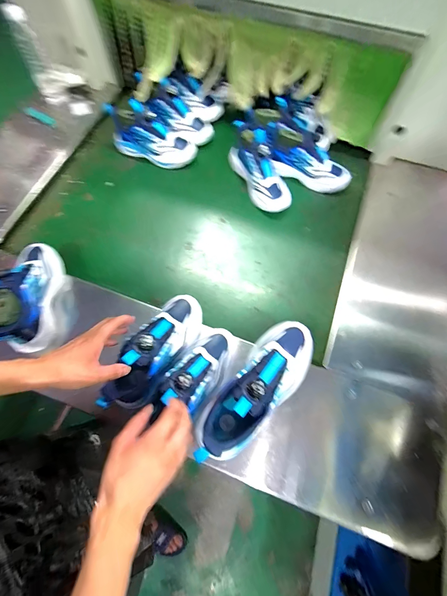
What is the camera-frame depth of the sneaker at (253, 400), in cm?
48.4
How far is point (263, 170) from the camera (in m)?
0.684
